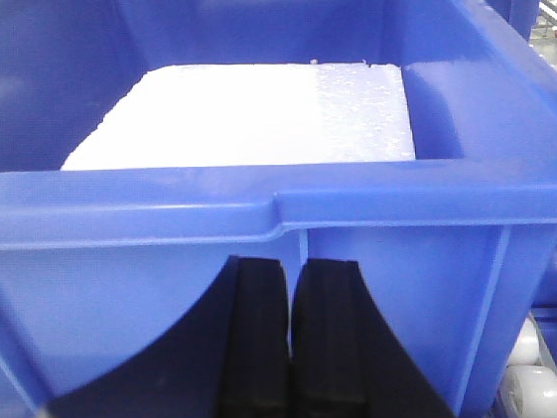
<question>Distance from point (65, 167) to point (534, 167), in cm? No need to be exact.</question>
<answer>32 cm</answer>
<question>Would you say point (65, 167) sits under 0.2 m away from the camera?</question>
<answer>no</answer>
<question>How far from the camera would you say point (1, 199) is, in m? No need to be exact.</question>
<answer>0.15 m</answer>
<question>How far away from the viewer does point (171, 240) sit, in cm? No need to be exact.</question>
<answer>15 cm</answer>
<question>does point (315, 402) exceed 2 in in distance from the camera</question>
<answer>yes</answer>
